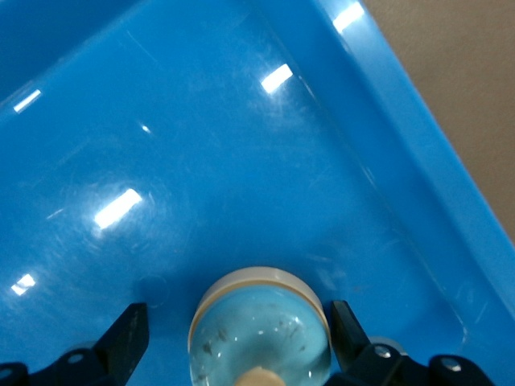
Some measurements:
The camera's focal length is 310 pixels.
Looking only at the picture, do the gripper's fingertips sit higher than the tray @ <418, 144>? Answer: no
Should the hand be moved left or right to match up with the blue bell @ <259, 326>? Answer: right
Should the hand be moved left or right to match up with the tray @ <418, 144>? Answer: right
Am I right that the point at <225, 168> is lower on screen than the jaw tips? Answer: no
